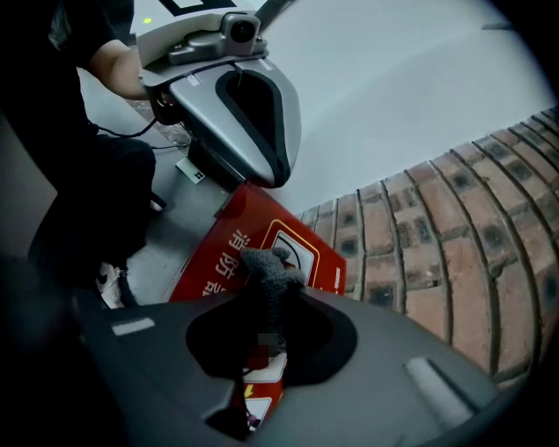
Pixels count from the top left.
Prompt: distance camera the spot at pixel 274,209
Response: about 13.7 cm

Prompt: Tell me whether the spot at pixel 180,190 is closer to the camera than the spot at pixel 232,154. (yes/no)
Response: no

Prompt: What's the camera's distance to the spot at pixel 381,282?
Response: about 15.5 cm

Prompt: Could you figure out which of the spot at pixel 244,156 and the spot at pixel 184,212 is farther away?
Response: the spot at pixel 184,212

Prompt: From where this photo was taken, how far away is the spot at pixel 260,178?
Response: about 8.0 cm

